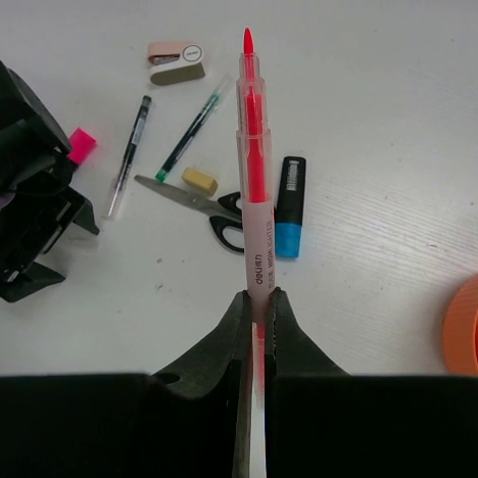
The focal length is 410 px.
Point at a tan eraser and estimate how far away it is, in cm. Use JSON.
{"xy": [193, 178], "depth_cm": 40.5}
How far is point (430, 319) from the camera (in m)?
0.390
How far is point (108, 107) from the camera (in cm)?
44.8
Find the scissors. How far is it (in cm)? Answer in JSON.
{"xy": [226, 214], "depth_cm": 41.4}
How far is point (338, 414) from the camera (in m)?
0.032
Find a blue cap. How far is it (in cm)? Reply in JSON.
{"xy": [287, 232], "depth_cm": 39.6}
